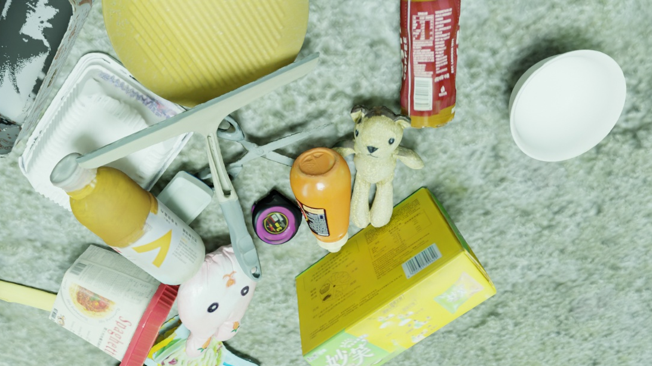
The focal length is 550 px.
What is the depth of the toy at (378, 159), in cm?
61.5
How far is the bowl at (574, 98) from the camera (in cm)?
58.6
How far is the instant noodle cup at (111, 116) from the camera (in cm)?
58.6
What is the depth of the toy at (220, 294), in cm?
68.1
